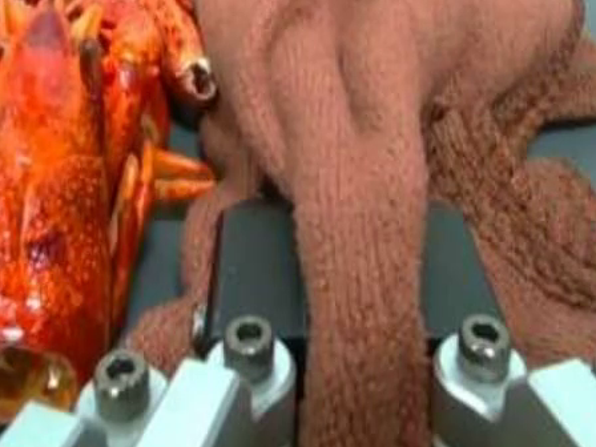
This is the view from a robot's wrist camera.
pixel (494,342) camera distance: 9.7cm
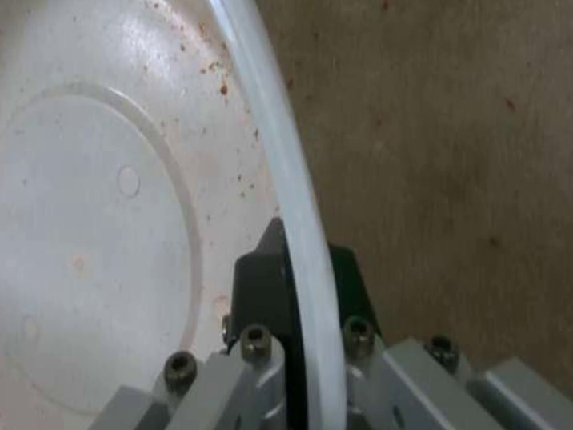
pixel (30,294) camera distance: 18.0cm
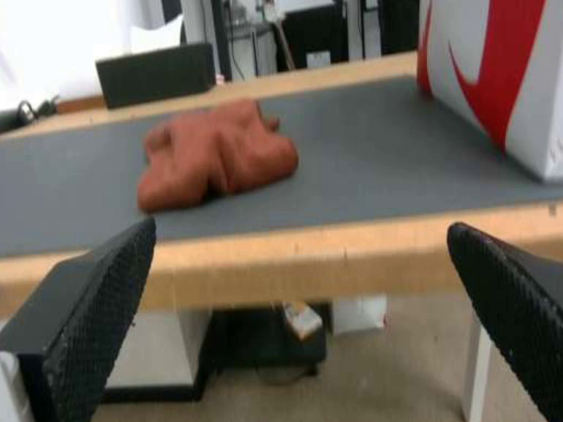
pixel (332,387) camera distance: 110.4cm
